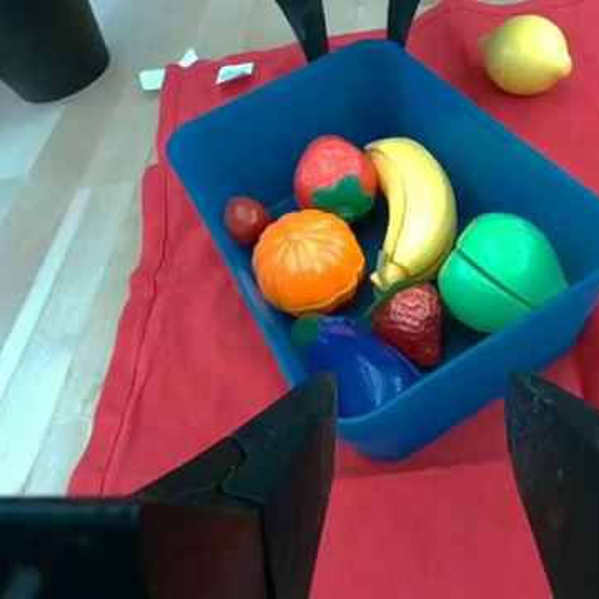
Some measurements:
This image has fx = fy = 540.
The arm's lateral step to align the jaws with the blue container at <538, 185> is 0.055 m to the right.
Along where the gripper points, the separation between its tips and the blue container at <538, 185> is 0.123 m.
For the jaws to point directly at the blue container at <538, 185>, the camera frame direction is up.
